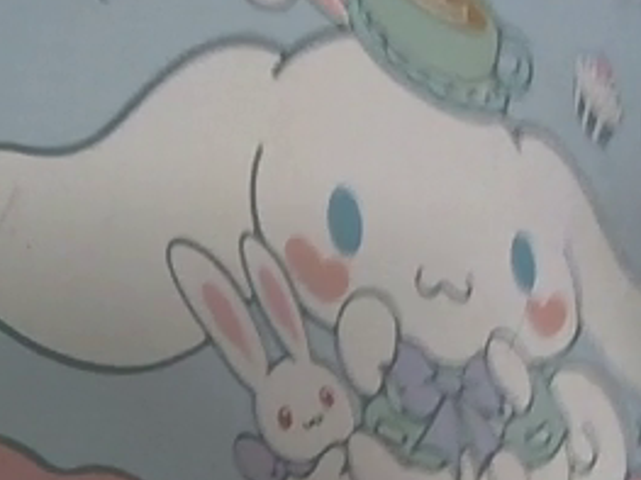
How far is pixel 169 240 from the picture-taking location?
0.096m

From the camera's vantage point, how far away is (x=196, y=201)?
0.327 feet

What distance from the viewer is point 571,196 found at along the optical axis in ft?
0.490

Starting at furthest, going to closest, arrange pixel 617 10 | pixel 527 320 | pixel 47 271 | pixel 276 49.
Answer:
pixel 617 10, pixel 527 320, pixel 276 49, pixel 47 271

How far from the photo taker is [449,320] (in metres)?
0.122

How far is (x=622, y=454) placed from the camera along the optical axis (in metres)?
0.142

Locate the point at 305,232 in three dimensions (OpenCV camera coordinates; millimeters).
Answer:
(-2, -1, 109)

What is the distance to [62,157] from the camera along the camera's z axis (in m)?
0.091

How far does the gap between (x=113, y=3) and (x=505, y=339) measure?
6.6 cm

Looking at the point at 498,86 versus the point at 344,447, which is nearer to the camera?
the point at 344,447

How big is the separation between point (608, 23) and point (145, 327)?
111mm

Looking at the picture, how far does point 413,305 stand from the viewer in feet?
0.388

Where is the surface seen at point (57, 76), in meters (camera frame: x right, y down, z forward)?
(-0.025, -0.015, 0.093)

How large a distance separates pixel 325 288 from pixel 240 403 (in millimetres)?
19

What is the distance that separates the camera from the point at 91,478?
8.3cm

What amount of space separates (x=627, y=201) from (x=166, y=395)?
98 mm

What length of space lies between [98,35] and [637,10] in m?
0.114

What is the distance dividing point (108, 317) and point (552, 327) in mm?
72

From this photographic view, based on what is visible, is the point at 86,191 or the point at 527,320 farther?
the point at 527,320

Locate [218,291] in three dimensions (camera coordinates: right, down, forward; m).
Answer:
(-0.011, 0.005, 0.099)

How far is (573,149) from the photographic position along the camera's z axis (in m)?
0.153

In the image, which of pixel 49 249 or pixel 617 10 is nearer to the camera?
pixel 49 249

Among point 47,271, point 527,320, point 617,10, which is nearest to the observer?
point 47,271
